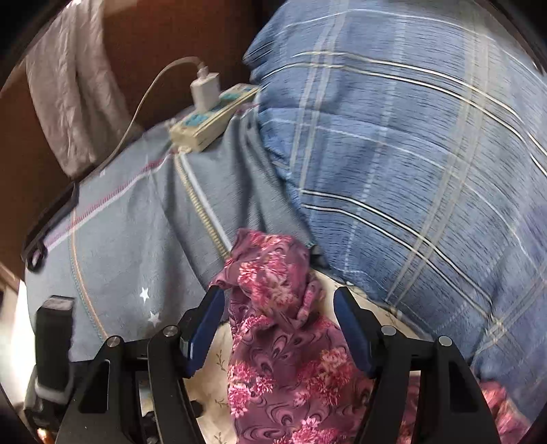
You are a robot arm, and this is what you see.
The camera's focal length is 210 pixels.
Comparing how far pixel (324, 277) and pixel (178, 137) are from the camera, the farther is pixel (178, 137).
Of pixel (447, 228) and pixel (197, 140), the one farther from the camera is pixel (197, 140).
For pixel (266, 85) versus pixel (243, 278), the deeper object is pixel (266, 85).
